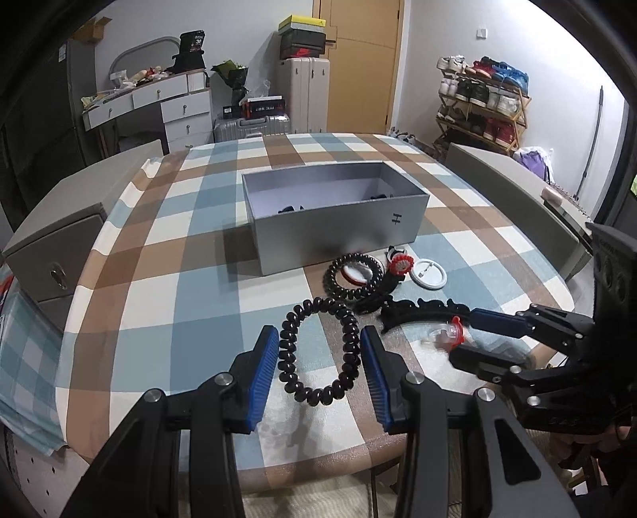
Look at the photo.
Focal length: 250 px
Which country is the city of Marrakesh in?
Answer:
Marrakesh is in Morocco.
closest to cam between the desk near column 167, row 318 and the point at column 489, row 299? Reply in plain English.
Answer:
The desk near column 167, row 318, by the look of it.
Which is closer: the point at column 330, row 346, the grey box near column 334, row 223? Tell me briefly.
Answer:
the point at column 330, row 346
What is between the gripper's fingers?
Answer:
A black beaded loop
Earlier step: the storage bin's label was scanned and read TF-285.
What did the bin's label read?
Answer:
TF-285
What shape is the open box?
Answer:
The open box is rectangular.
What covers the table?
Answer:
The table is covered with a checked cloth in blue, brown and white.
